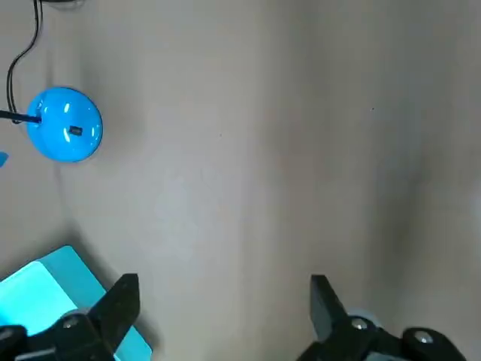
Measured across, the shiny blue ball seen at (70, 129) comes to 13.4 centimetres.
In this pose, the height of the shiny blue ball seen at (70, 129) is 2.4 centimetres.
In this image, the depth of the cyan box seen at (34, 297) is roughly 61.6 centimetres.
